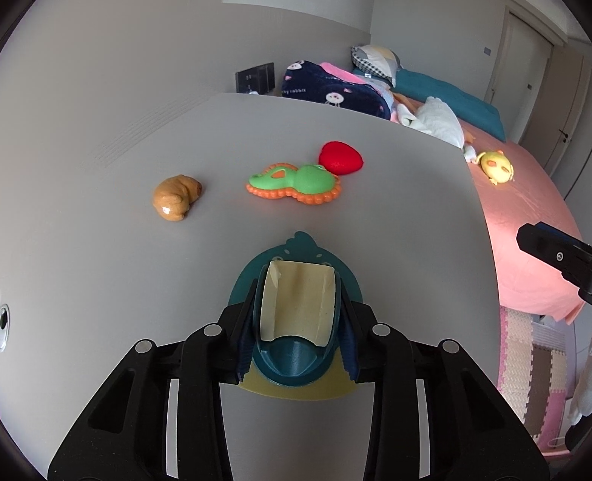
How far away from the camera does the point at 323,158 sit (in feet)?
0.718

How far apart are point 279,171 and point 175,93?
0.303m

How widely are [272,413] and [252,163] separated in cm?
22.7

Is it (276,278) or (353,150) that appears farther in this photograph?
(353,150)

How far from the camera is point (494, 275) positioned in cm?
16.3

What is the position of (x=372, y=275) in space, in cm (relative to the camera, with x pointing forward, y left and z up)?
(16.2, -5.5, -2.5)

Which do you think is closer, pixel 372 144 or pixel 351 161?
pixel 351 161

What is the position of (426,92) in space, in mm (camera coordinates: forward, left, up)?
(1304, -989, 1118)

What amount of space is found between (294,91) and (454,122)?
2.706 ft

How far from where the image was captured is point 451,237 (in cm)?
18.8

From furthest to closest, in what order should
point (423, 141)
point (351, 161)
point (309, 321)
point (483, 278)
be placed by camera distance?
point (423, 141) → point (351, 161) → point (483, 278) → point (309, 321)

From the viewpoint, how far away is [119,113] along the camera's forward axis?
227 millimetres

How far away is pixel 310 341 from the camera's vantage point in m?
0.091

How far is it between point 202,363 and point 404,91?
193.9 cm

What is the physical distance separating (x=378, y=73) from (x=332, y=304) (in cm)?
186.9

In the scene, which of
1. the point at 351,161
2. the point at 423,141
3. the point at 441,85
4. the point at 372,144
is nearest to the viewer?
the point at 351,161

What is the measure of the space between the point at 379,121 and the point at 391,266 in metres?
0.288

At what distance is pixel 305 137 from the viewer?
0.281 m

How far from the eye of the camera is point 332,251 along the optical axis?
17.3 centimetres

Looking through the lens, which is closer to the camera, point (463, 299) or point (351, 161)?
point (463, 299)

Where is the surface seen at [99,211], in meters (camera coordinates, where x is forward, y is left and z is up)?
(0.190, 0.219, 0.031)

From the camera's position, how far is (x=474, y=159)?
0.848 metres

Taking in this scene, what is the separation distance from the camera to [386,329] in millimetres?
77
